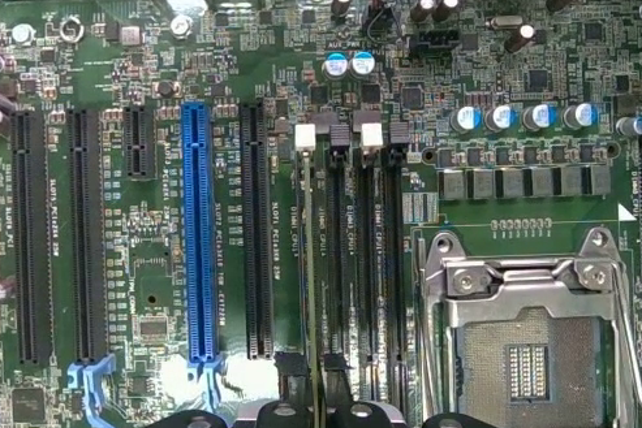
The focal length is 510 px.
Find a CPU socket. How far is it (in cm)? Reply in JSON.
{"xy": [529, 362], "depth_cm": 18.2}
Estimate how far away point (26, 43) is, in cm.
18.8
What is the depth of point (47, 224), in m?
0.187
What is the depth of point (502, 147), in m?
0.185
